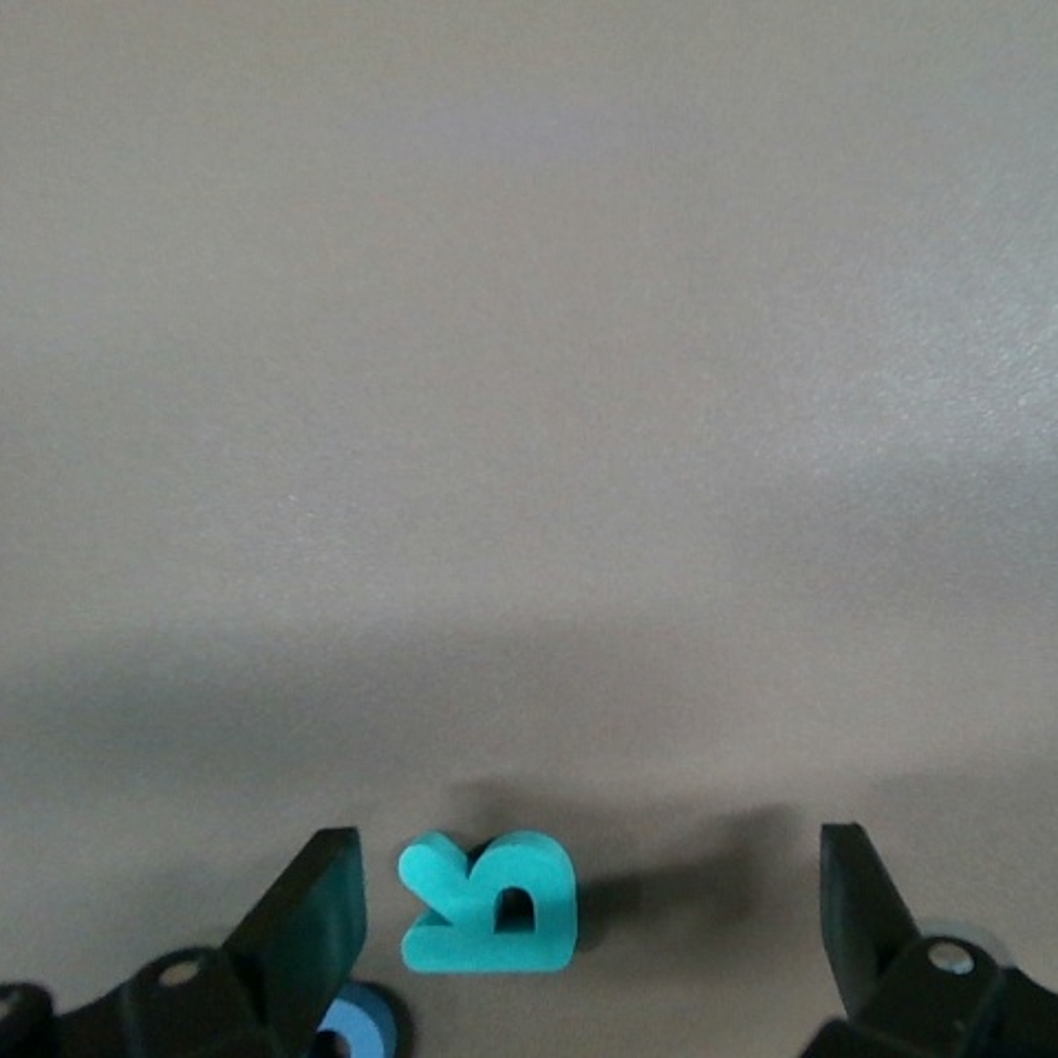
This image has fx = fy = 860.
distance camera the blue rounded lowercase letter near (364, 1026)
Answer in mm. Roughly 168 mm
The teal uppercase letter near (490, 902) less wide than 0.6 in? No
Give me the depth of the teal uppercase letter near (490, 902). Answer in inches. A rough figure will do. Roughly 7 in
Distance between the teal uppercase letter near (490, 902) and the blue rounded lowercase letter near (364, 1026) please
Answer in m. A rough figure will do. Roughly 0.04 m
